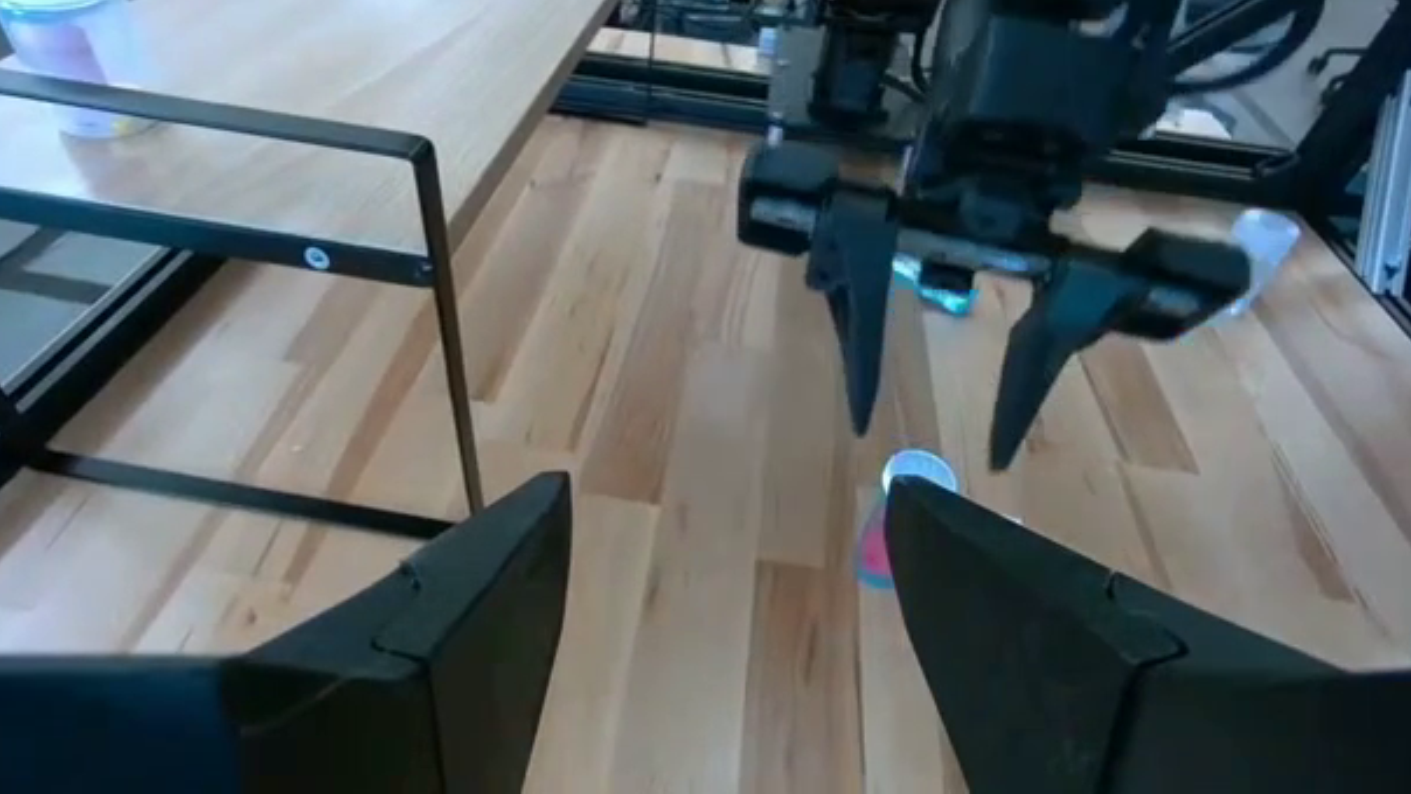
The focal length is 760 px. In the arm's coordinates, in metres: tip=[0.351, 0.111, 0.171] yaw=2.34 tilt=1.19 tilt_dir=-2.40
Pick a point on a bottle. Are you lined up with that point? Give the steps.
Bottle: pixel (59, 1)
Going straight down, the gripper lands: below the picture
Error right in the picture ≈ -0.202 m
Error up in the picture ≈ 0.181 m
Picture right, in the arm's axes = (cos(yaw), sin(yaw)) = (cos(2.34), sin(2.34)) = (-0.696, 0.718)
Picture up, in the arm's axes = (-sin(yaw), cos(yaw)) = (-0.718, -0.696)
Move = error right × picture right + error up × picture up = -0.202 × (-0.696, 0.718) + 0.181 × (-0.718, -0.696) = (0.011, -0.271) m
Target = tip + move = (0.351, 0.111) + (0.011, -0.271) = (0.362, -0.160) m
Distance to move = √(0.011² + (-0.271)²) = 0.271 m
Lined up (within 0.02 m)? 0.271 ≥ 0.02, so no
